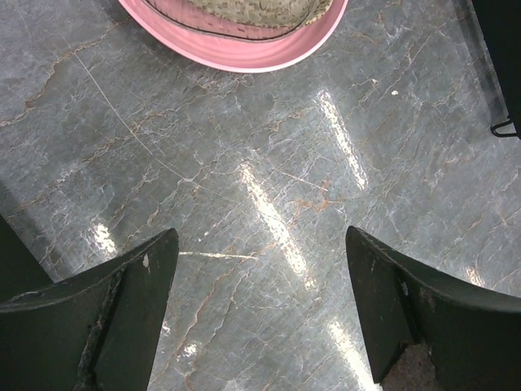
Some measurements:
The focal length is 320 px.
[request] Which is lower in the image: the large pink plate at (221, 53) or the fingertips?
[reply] the fingertips
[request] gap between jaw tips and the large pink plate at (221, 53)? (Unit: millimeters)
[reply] 149 mm
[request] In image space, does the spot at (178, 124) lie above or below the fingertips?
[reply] above
